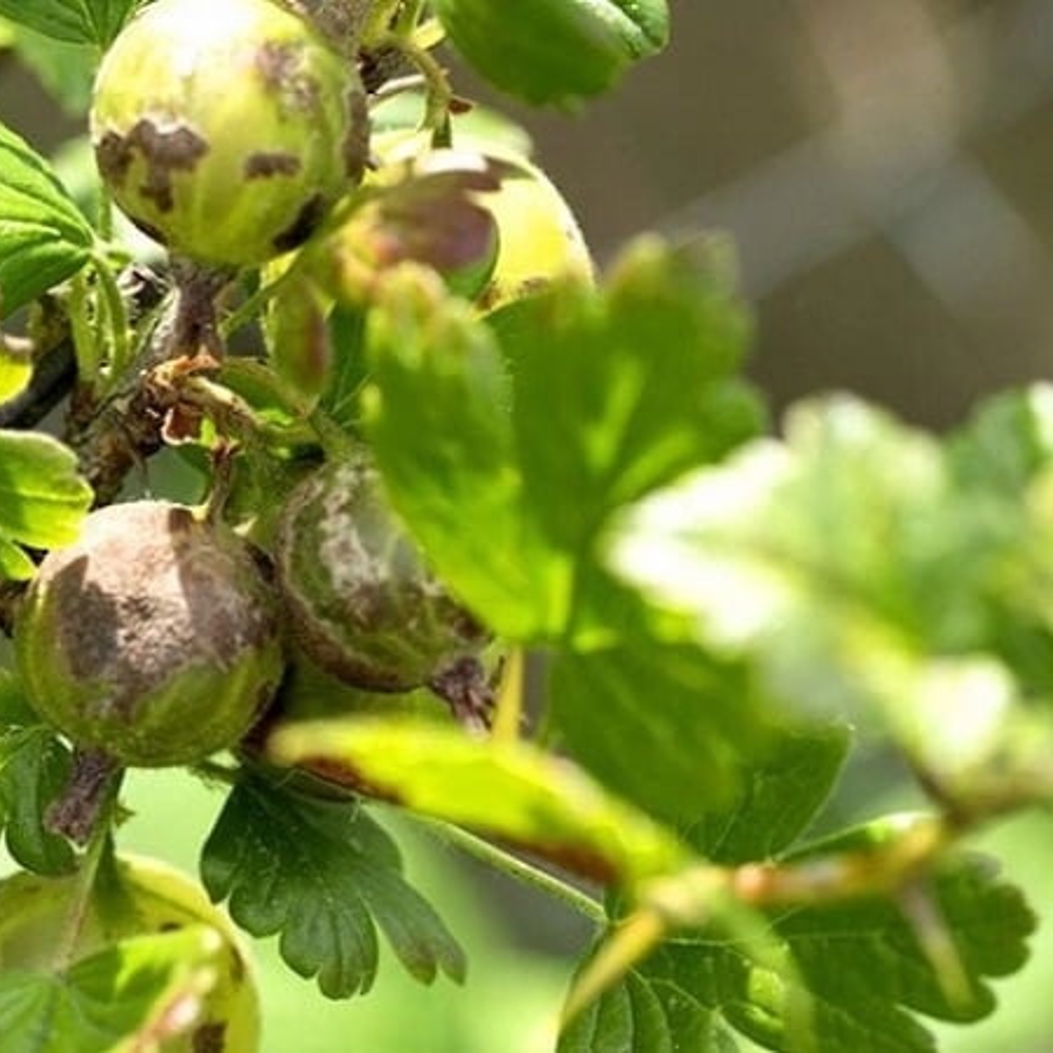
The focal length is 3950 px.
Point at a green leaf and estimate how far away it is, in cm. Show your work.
Position in the image: (487, 789)
Edge pixels: (281, 728), (689, 859)
Size in pixels = sqrt((689 - 281)^2 + (859 - 728)^2) = 429 px
Physical size: about 2.0 cm
Distance from the camera = focal length * physical size / size in pixels = 3950 * 2.0 / 429 = 18.4 cm
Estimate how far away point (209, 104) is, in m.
0.231
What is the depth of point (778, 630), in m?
0.178
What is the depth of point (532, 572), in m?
0.201
